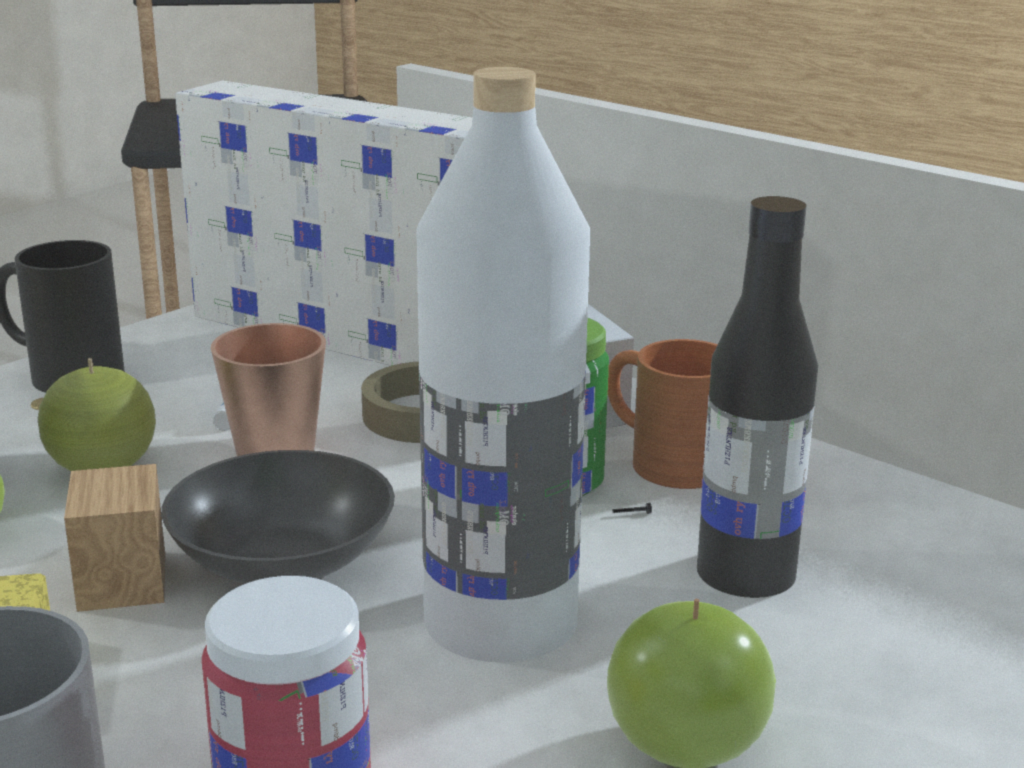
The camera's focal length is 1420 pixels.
- So how far away from us is the bottle located at x=502, y=385 in this picture in m? Round it.
- 0.71 m.
- What's nearer the camera in this picture, the jar located at x=286, y=677 or the block located at x=115, y=537?
- The jar.
- Estimate the distance from the camera to the bowl located at x=278, y=513. (Unit: m) Round it.
- 0.91 m.
- Compare the depth of pixel x=349, y=55 and pixel x=340, y=357. Which is farther?
- Pixel x=349, y=55.
